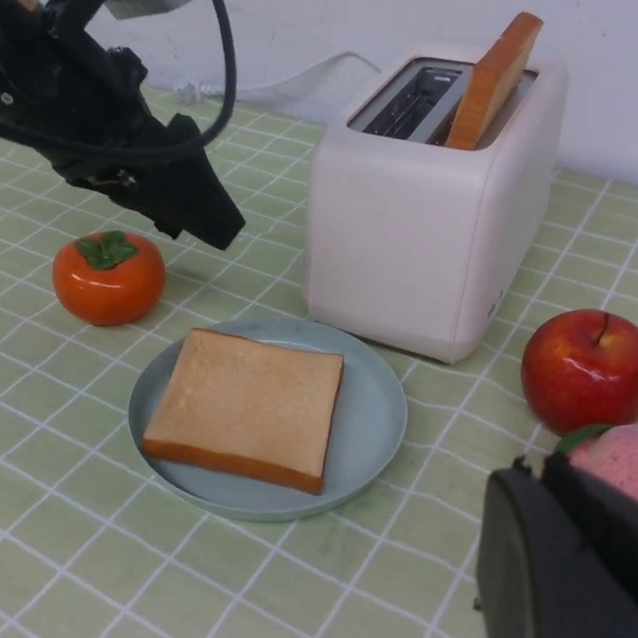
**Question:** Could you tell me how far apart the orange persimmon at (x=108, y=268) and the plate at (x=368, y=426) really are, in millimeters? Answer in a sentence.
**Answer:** The distance of the orange persimmon at (x=108, y=268) from the plate at (x=368, y=426) is about 235 mm.

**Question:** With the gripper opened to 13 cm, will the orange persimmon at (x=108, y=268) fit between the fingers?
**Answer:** Yes

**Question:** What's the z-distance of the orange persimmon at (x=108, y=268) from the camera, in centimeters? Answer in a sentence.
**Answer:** The orange persimmon at (x=108, y=268) is at a depth of 62.7 cm.

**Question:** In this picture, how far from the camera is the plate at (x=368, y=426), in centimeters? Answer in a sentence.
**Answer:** From the viewpoint of this photo, the plate at (x=368, y=426) is 54.5 cm away.

